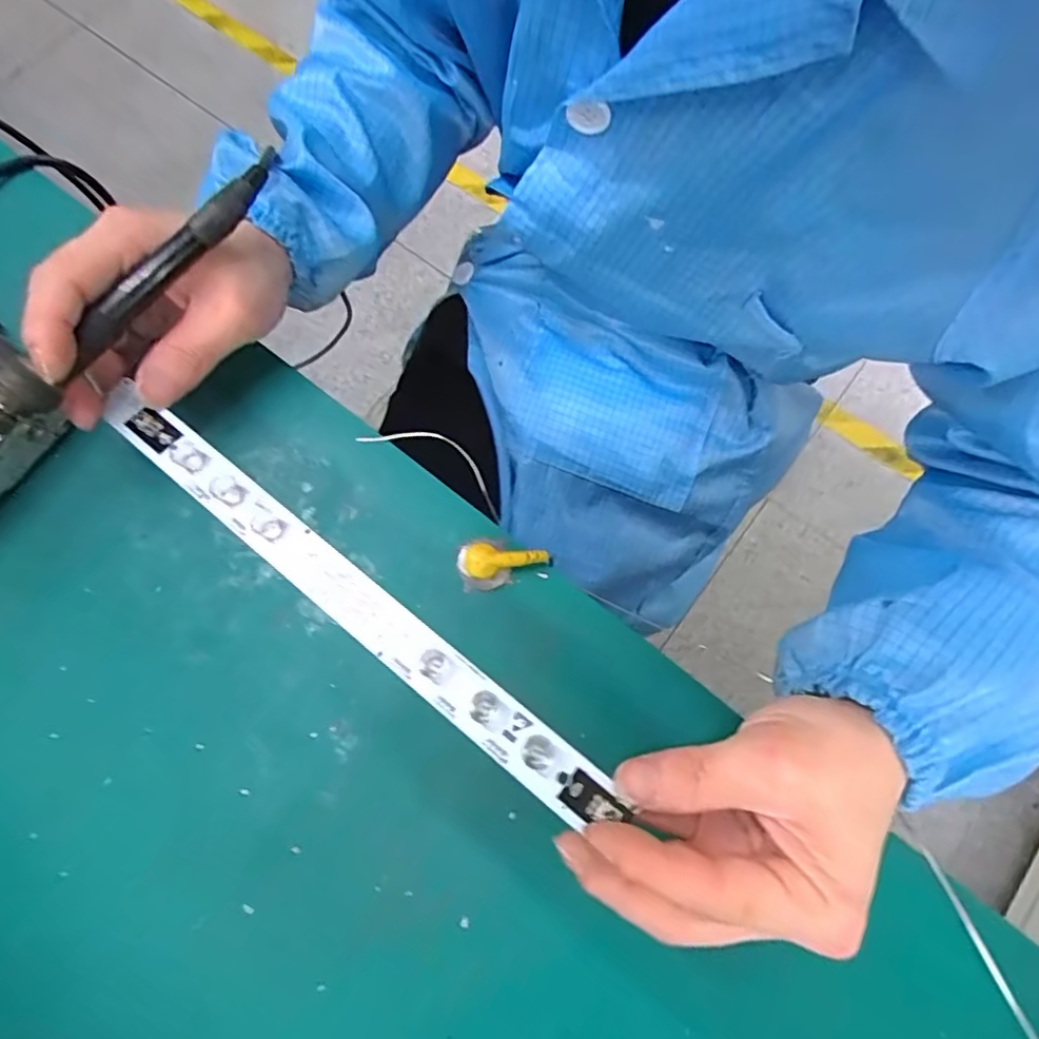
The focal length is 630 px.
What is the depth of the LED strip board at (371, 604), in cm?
25.7
